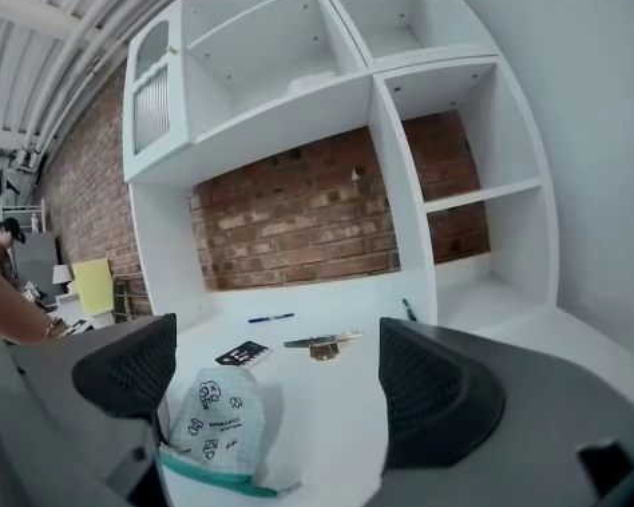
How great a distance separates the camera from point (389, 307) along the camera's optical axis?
1.833ft

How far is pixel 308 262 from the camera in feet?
2.295

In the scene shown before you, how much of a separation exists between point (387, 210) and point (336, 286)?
0.926ft

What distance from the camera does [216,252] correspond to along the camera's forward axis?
0.756 metres

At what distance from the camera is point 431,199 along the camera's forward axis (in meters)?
0.595

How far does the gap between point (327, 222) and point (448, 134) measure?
49.1cm

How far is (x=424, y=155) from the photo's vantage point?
1.863ft

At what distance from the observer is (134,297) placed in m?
0.913

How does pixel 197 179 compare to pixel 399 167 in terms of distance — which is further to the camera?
pixel 197 179

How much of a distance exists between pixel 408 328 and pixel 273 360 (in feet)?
1.313

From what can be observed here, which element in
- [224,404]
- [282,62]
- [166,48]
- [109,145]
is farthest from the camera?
[109,145]

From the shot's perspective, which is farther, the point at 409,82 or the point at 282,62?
the point at 282,62

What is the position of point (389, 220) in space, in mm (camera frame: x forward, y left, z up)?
(630, -231, 100)

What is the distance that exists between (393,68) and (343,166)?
0.355 m

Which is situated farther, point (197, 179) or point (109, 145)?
point (109, 145)

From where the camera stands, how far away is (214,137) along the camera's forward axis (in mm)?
364

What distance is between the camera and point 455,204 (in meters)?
0.304

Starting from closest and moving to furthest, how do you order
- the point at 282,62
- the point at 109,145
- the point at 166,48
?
1. the point at 166,48
2. the point at 282,62
3. the point at 109,145

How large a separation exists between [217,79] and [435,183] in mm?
782

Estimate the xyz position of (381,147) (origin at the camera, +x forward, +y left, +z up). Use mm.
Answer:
(428, -158, 237)

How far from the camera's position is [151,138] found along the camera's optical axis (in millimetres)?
373

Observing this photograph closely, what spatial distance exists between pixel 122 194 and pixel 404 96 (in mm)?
1400

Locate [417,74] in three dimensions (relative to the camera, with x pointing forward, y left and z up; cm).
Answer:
(27.3, -20.1, 31.0)
